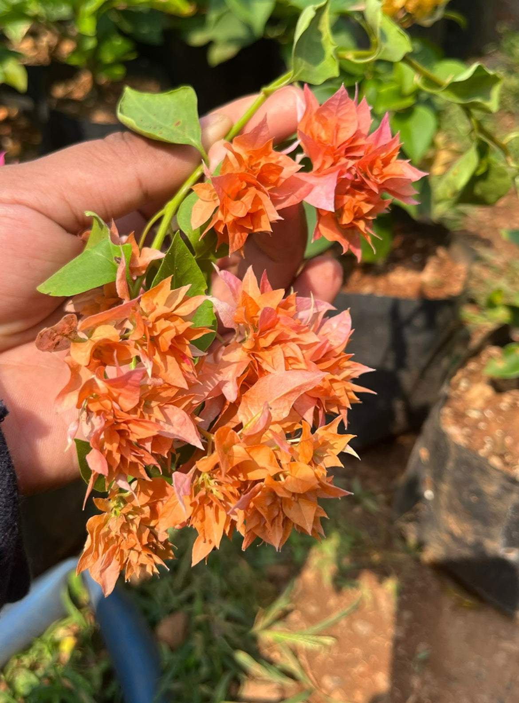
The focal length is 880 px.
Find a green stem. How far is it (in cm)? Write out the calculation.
Position in the image: (199, 169)
Endpoints: (142, 245), (289, 71)
Apparent span = sqrt((289 - 142)^2 + (245 - 71)^2) = 228 px
Actual span: about 7.9 cm
Distance = focal length * actual span / apparent span = 880 * 7.9 / 228 = 30.5 cm
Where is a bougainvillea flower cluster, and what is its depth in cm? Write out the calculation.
Position in the image: (251, 373)
Endpoints: (107, 590), (345, 95)
Apparent span = sqrt((345 - 107)^2 + (590 - 95)^2) = 549 px
Actual span: about 16.7 cm
Distance = focal length * actual span / apparent span = 880 * 16.7 / 549 = 26.8 cm
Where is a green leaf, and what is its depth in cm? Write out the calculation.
Position in the image: (187, 277)
Endpoints: (173, 238), (211, 340)
Apparent span = sqrt((211 - 173)^2 + (340 - 238)^2) = 109 px
Actual span: about 3.4 cm
Distance = focal length * actual span / apparent span = 880 * 3.4 / 109 = 27.4 cm
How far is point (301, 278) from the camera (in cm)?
39.5
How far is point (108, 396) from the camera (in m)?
0.245
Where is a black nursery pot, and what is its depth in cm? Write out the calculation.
Position in the image: (399, 359)
Endpoints: (379, 439), (414, 300)
Apparent span = sqrt((414 - 379)^2 + (439 - 300)^2) = 143 px
Actual span: about 9.2 cm
Distance = focal length * actual span / apparent span = 880 * 9.2 / 143 = 56.6 cm
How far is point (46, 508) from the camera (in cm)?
51.7
